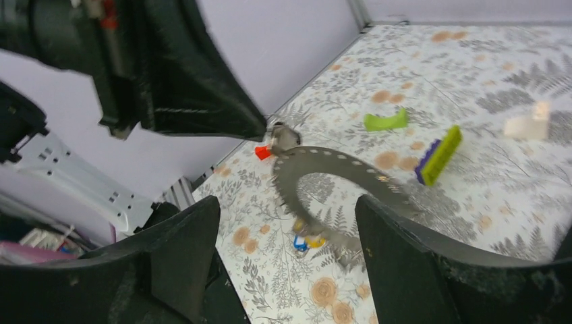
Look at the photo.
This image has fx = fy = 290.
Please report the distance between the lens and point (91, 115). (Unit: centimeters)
Around 68.2cm
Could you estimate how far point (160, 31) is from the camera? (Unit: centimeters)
Around 15.0cm
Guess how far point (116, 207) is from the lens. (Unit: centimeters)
Around 44.8cm
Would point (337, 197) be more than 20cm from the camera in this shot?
Yes
